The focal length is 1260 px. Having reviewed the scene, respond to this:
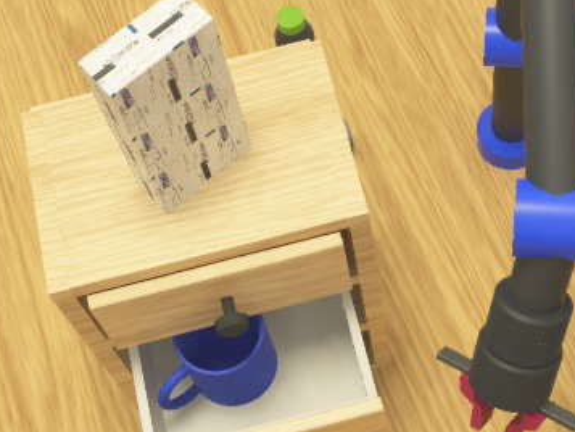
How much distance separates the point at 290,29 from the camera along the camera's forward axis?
4.382ft

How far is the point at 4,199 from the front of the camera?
4.618ft

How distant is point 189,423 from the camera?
1.129m

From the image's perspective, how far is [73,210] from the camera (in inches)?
39.07

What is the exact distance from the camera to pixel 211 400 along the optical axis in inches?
44.60

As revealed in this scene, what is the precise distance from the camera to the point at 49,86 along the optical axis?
4.812 feet

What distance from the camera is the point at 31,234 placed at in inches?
54.47

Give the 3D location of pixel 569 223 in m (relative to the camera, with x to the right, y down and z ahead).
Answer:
(0.193, 0.005, 0.849)

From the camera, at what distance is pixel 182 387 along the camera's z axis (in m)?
1.145

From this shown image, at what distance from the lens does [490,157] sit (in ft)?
4.375
